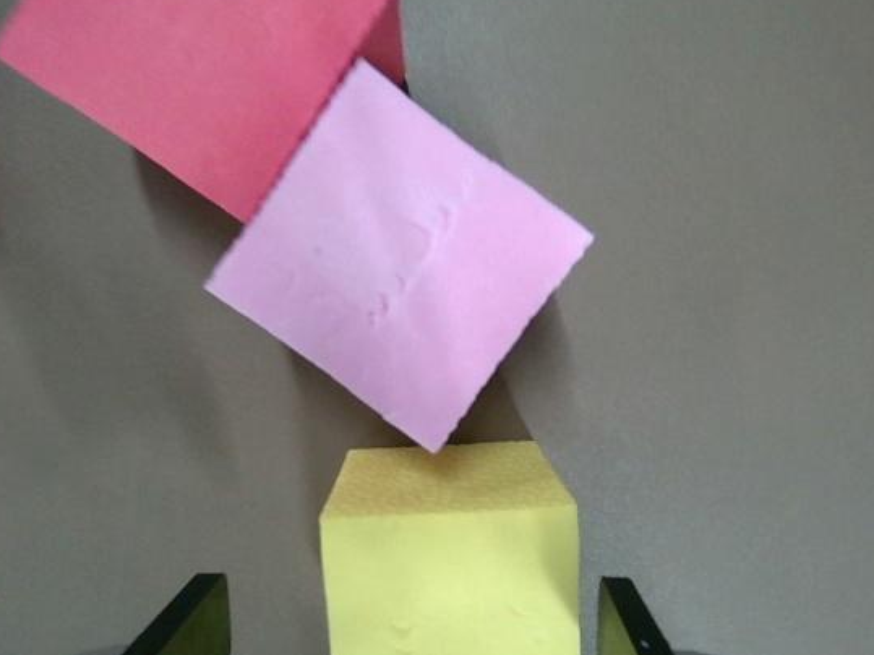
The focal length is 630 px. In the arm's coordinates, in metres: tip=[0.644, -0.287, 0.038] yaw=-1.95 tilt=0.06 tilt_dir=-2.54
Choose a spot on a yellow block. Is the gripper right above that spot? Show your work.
Yellow block: at (449, 547)
Where the gripper would land: (413, 612)
Error right in the picture ≈ 0.009 m
Error up in the picture ≈ 0.024 m
Picture right, in the arm's axes = (cos(yaw), sin(yaw)) = (cos(-1.95), sin(-1.95)) = (-0.370, -0.929)
Picture up, in the arm's axes = (-sin(yaw), cos(yaw)) = (0.929, -0.370)
Move = error right × picture right + error up × picture up = 0.009 × (-0.370, -0.929) + 0.024 × (0.929, -0.370) = (0.019, -0.017) m
New position = tip + move = (0.644, -0.287) + (0.019, -0.017) = (0.663, -0.304) m
Length of the move = √(0.019² + (-0.017)²) = 0.025 m
Lined up (within 0.02 m)? 0.025 ≥ 0.02, so no
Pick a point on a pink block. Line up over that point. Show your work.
Pink block: at (399, 258)
Where the gripper would land: (413, 612)
Error right in the picture ≈ 0.000 m
Error up in the picture ≈ 0.089 m
Picture right, in the arm's axes = (cos(yaw), sin(yaw)) = (cos(-1.95), sin(-1.95)) = (-0.370, -0.929)
Picture up, in the arm's axes = (-sin(yaw), cos(yaw)) = (0.929, -0.370)
Move = error right × picture right + error up × picture up = 0.000 × (-0.370, -0.929) + 0.089 × (0.929, -0.370) = (0.083, -0.033) m
New position = tip + move = (0.644, -0.287) + (0.083, -0.033) = (0.727, -0.320) m
Length of the move = √(0.083² + (-0.033)²) = 0.089 m
Already lined up (within 0.02 m)? 0.089 ≥ 0.02, so no
